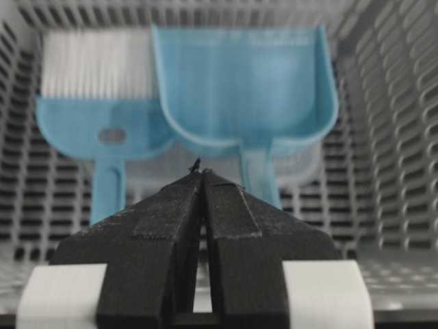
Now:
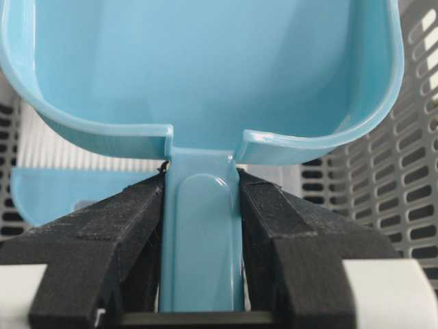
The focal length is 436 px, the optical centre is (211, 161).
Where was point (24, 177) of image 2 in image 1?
[49, 106]
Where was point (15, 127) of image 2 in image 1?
[37, 69]
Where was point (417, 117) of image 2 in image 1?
[436, 32]
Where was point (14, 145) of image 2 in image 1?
[37, 86]
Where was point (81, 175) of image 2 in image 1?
[102, 104]
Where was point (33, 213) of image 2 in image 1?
[59, 139]
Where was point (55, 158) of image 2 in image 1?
[77, 87]
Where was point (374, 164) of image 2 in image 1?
[393, 88]
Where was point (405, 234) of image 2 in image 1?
[425, 150]
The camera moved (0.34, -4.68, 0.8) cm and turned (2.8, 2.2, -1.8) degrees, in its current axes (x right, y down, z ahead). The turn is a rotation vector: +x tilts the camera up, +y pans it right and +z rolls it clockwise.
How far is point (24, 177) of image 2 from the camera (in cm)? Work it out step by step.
Same point in image 1: (49, 106)
Lens distortion: small
Without the rotation = (49, 106) rotated by (-2.8, -2.2, 1.8) degrees = (32, 122)
Parallax in y = 122 − 177 = -55 px
Pixels from centre = 122 − 161 = -39 px
Depth = (focal length × move down − pixels from centre × move ahead) ÷ parallax = (436 × (-4.68) − (-39) × 0.8) ÷ (-55) = (-2040.48 − (-31.2)) ÷ (-55) = -2009.28 ÷ (-55) = 36.5 cm
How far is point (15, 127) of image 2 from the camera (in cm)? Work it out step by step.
Same point in image 1: (37, 69)
Lens distortion: small
Without the rotation = (37, 69) rotated by (-2.8, -2.2, 1.8) degrees = (22, 84)
Parallax in y = 84 − 127 = -43 px
Pixels from centre = 84 − 161 = -77 px
Depth = (focal length × move down − pixels from centre × move ahead) ÷ parallax = (436 × (-4.68) − (-77) × 0.8) ÷ (-43) = (-2040.48 − (-61.6)) ÷ (-43) = -1978.88 ÷ (-43) = 46.0 cm
